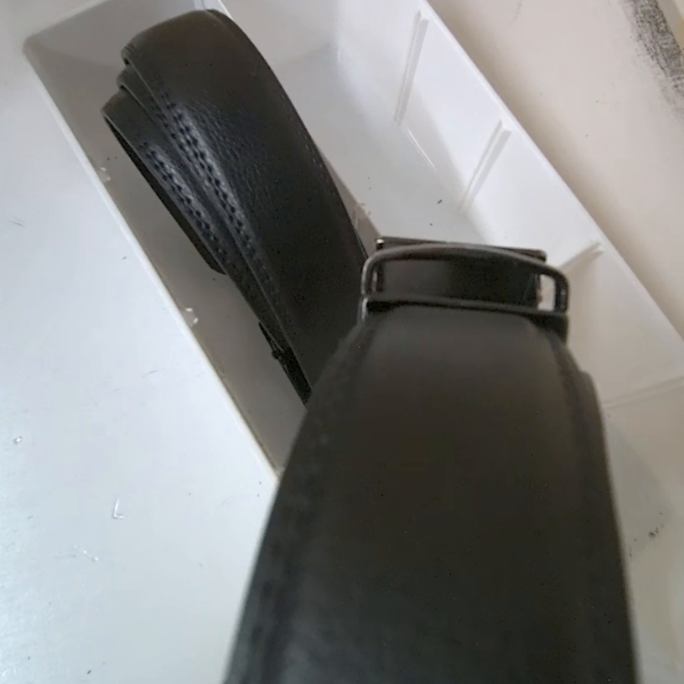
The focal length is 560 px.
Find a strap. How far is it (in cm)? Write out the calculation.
Location: (203, 117)
Edges: (190, 238), (316, 148)
Size in pixels = √((316 - 190)² + (238 - 148)²) = 155 px
Physical size ≈ 5.0 cm
Depth = focal length × physical size / size in pixels = 560 × 5.0 / 155 = 18.1 cm
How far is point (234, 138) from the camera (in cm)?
17.8
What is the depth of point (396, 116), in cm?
30.8
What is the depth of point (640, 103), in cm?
36.1
